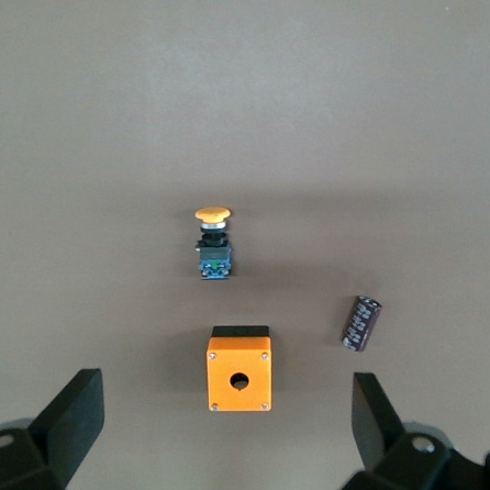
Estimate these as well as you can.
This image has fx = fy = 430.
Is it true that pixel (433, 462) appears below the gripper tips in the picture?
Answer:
yes
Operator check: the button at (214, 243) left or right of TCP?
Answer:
left
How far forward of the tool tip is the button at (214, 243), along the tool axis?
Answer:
31.8 centimetres
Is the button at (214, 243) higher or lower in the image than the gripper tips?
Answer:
higher
